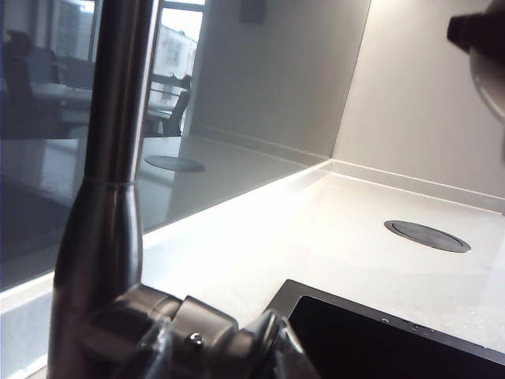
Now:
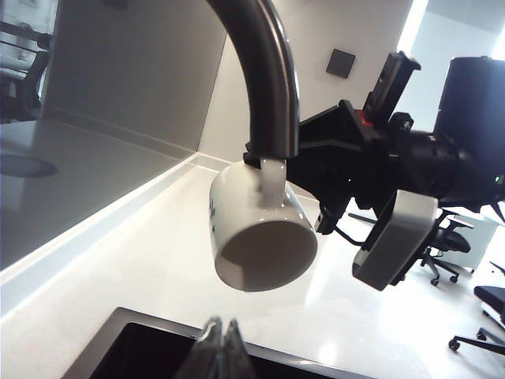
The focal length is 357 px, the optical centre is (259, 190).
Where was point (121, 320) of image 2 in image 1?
[296, 292]
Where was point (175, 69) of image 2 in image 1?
[321, 57]
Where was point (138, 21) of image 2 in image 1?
out of view
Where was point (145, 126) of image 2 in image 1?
[294, 111]
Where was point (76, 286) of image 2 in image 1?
[240, 256]
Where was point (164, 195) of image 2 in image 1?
[305, 195]
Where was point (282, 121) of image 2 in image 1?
out of view
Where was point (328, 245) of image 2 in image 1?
out of view
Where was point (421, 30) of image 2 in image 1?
out of view
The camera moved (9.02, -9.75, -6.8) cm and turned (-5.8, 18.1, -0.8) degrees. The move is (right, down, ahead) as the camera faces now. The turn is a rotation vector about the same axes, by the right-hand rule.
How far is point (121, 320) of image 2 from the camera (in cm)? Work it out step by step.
Same point in image 1: (296, 292)
Lens distortion: small
Corrected for the turn = (296, 292) rotated by (5.8, -18.1, 0.8) degrees = (181, 255)
Disparity in y = 255 - 320 = -65 px
Pixels from centre = 255 - 190 = 65 px
Depth = (focal length * move down - pixels from centre * move ahead) / disparity = (357 * (-9.75) - 65 * (-6.8)) / (-65) = (-3480.75 - (-442)) / (-65) = -3038.75 / (-65) = 46.8 cm
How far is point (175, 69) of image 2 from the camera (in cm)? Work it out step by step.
Same point in image 1: (321, 57)
Lens distortion: small
Corrected for the turn = (321, 57) rotated by (5.8, -18.1, 0.8) degrees = (210, 15)
Disparity in y = 15 - 69 = -54 px
Pixels from centre = 15 - 190 = -175 px
Depth = (focal length * move down - pixels from centre * move ahead) / disparity = (357 * (-9.75) - (-175) * (-6.8)) / (-54) = (-3480.75 - 1190) / (-54) = -4670.75 / (-54) = 86.5 cm
